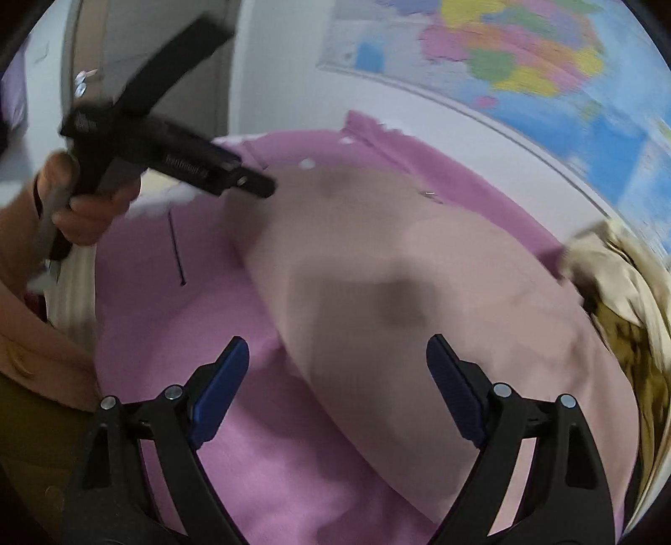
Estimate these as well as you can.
1. What distance is there between the spot at pixel (x=219, y=331) and the spot at pixel (x=143, y=295) in centimetres? Roughly is fine. Say it as you would aloud.
nine centimetres
2. What distance is there between the spot at pixel (x=302, y=437) and the spot at pixel (x=499, y=99) in centimetres? Roughly is fine. Say it as you would aloud.
fifty-two centimetres
3. What distance is there between the spot at pixel (x=163, y=83) and the spot at pixel (x=446, y=192) in centimetres? Roughly is fine. Say it as you would aloud.
forty-six centimetres
